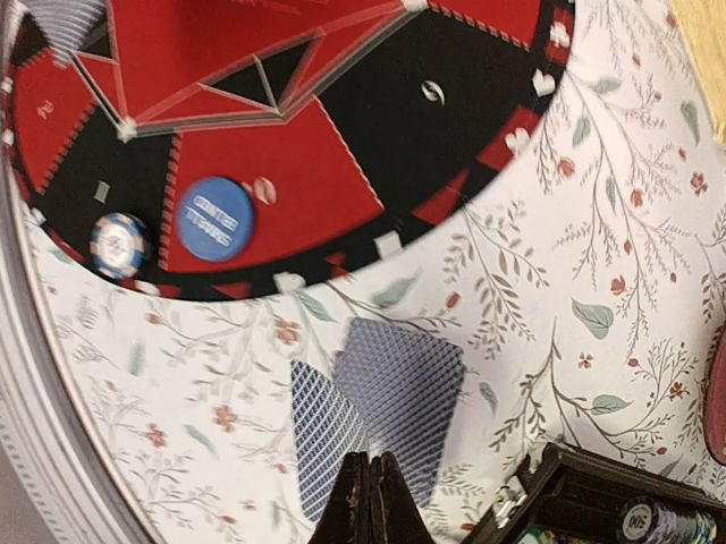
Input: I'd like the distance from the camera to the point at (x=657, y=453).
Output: About 200 mm
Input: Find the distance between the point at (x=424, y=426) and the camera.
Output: About 181 mm
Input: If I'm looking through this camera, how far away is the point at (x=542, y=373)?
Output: About 205 mm
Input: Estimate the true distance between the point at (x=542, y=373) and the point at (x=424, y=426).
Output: About 80 mm
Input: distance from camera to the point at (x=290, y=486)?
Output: About 221 mm
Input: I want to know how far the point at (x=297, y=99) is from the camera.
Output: About 204 mm
